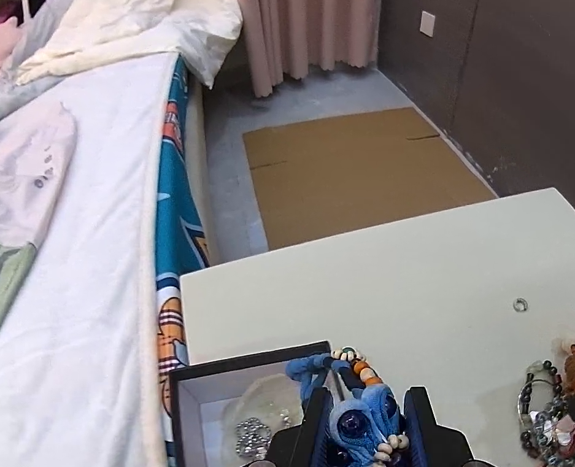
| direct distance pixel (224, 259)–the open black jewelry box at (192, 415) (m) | 0.744 |
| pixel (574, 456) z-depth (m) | 0.179 |
